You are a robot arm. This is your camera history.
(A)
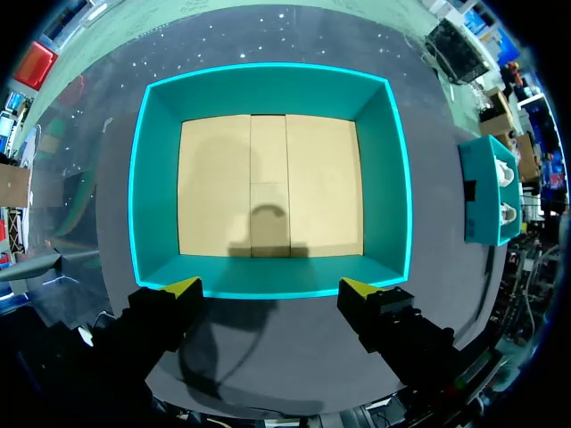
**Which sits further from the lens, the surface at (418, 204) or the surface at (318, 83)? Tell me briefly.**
The surface at (418, 204), it's more distant.

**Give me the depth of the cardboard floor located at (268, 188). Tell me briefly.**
Roughly 33.1 centimetres from the viewpoint.

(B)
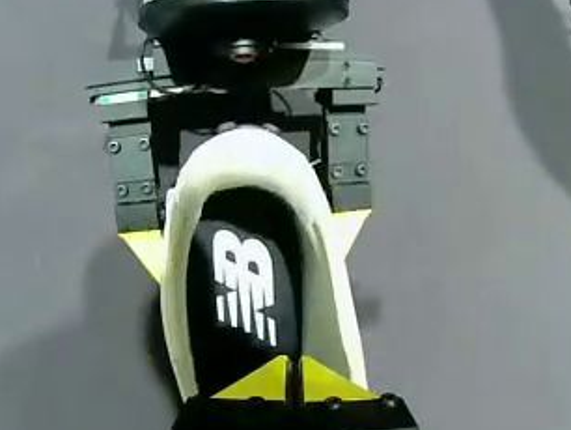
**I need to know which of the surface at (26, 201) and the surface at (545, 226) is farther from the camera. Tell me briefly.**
The surface at (545, 226) lies farther out.

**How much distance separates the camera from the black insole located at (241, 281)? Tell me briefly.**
I'd say 19.0 centimetres.

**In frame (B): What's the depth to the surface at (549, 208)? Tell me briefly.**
The surface at (549, 208) sits about 27.2 centimetres away.

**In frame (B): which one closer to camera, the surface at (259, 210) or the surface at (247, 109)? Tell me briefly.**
the surface at (259, 210)

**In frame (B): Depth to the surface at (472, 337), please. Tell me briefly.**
It's about 25.2 centimetres away.

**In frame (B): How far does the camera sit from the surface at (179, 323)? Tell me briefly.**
The surface at (179, 323) sits about 15.8 centimetres away.

